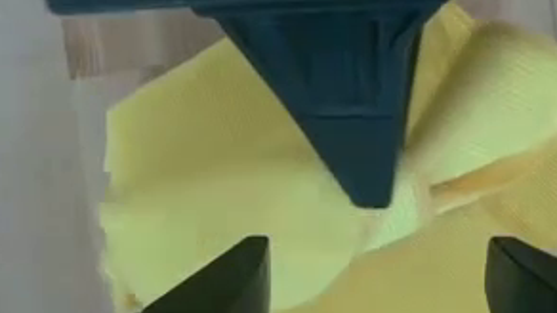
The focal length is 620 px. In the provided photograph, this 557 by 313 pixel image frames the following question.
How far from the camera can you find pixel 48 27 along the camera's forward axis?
29.8 centimetres

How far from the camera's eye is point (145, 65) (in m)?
0.29

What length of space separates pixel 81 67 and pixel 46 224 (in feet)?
0.24

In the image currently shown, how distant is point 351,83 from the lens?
15.3 cm

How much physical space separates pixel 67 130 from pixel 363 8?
0.19 metres

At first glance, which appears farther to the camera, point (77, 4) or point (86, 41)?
point (86, 41)

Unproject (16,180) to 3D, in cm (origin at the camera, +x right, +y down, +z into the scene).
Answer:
(-11.9, 1.1, 28.9)

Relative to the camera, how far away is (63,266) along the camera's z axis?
0.931ft

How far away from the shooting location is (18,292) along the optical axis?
283mm

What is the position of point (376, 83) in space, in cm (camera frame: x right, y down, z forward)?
(2.4, -1.8, 14.9)

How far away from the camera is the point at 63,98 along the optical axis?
29.4 cm

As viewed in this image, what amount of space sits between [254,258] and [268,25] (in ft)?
0.23

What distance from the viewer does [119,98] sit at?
0.958ft

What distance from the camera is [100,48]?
0.30 metres

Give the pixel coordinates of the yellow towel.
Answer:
(357, 281)

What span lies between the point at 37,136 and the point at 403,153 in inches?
7.15

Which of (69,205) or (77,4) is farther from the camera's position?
(69,205)
